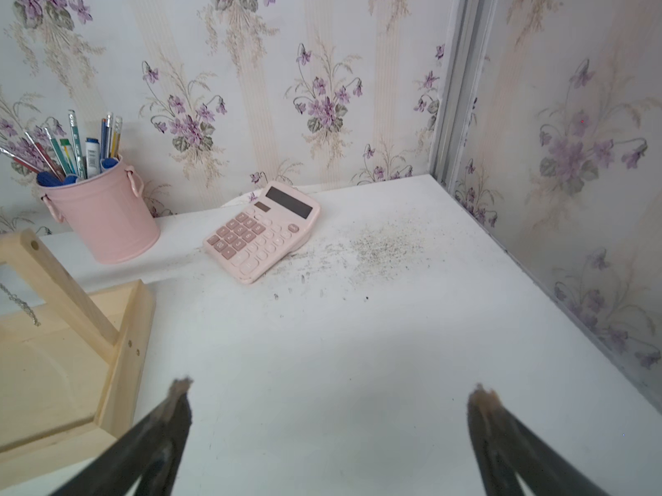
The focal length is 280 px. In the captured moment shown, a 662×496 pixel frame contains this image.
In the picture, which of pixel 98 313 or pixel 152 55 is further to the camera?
pixel 152 55

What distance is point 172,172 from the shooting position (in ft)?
1.510

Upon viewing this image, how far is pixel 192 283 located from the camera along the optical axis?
0.350m

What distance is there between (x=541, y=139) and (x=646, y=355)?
0.798ft

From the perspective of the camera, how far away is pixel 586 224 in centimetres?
32.1

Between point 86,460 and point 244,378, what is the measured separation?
13.0cm

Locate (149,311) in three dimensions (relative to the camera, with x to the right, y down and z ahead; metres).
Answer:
(-0.206, 0.067, 0.310)

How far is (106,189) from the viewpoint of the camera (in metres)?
0.338

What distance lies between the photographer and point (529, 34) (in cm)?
34.7

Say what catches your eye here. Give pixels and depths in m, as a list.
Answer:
- table [353,365]: 0.265 m

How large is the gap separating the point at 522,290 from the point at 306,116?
38.3cm

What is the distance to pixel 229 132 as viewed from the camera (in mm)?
448

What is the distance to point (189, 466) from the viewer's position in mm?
212

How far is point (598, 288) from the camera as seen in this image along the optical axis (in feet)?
1.045

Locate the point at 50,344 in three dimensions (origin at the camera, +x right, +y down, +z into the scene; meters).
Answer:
(-0.303, 0.097, 0.292)

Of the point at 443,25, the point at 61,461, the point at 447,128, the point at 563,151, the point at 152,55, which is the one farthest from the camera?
the point at 447,128

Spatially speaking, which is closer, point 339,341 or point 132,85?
point 339,341

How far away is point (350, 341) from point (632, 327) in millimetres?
287
